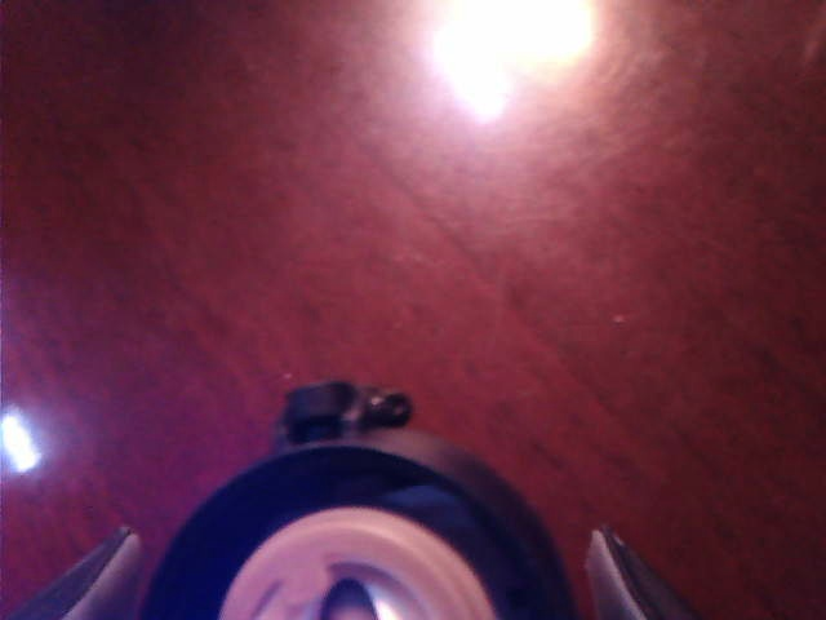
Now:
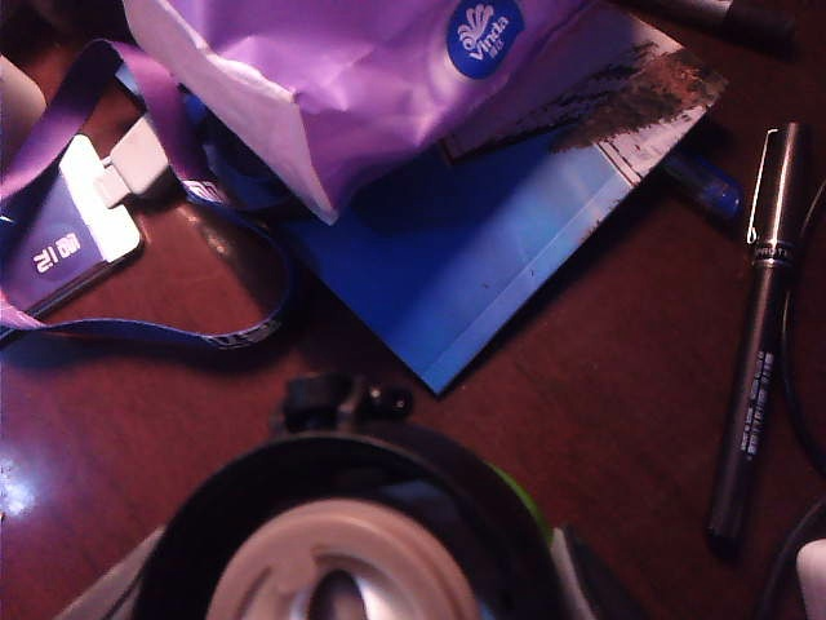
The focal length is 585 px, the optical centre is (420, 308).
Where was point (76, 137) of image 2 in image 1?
out of view
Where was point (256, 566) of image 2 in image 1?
moved
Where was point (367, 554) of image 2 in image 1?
moved
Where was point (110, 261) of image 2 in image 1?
out of view
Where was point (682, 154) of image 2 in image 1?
out of view
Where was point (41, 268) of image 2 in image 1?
out of view
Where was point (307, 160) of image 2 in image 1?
out of view
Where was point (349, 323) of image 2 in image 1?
out of view
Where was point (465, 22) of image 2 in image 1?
out of view
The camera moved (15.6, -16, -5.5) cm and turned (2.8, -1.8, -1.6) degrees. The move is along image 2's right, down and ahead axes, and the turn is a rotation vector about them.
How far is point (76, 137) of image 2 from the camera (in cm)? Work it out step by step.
Same point in image 1: out of view, so can't triangulate
Depth by eye ≈ 24.5 cm
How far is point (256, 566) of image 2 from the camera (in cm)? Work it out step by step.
Same point in image 1: it moved, so can't triangulate
Depth by eye ≈ 8.4 cm
